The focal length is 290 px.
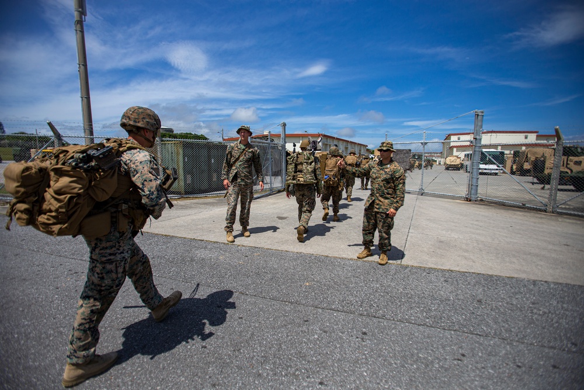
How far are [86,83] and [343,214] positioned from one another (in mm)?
7506

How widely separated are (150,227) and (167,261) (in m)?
1.98

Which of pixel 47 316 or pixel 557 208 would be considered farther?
pixel 557 208

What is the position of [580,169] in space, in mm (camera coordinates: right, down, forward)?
(12093, -1052, 12055)

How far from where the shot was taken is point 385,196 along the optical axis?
13.3 ft

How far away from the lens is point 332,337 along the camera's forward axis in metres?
2.48

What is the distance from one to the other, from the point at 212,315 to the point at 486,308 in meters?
2.78

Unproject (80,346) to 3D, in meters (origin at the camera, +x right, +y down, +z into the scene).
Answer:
(-1.47, 1.05, 2.00)

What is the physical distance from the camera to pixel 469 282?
355cm

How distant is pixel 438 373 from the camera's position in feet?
6.91

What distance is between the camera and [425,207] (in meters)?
9.05

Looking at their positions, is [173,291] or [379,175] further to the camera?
[379,175]

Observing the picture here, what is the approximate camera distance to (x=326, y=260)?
4211 mm

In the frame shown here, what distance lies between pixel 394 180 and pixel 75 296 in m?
4.09

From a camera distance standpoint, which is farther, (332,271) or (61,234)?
(332,271)

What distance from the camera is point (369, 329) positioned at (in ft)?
8.55

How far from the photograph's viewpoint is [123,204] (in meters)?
2.14

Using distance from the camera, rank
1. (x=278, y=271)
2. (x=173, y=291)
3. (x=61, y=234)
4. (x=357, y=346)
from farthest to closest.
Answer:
(x=278, y=271) > (x=173, y=291) > (x=357, y=346) > (x=61, y=234)

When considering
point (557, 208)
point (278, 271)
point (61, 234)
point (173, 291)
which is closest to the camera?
point (61, 234)

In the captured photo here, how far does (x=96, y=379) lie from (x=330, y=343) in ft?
5.75

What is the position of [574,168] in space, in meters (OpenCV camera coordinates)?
(12.16, -1.15, 12.38)

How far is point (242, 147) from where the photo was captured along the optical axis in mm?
5234

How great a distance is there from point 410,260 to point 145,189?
12.1ft
